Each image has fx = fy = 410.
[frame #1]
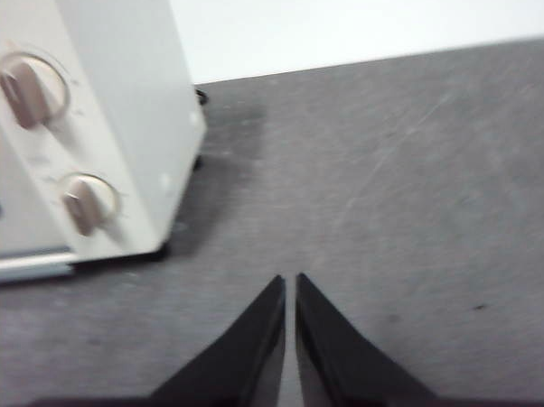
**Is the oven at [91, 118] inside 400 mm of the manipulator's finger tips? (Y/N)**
Y

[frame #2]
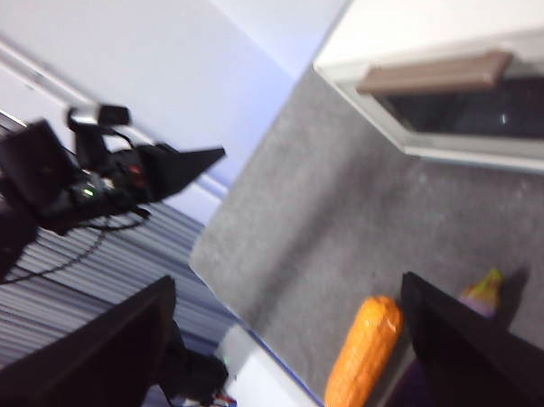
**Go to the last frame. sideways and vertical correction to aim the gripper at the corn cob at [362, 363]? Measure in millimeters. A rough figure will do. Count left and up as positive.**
-72, -228

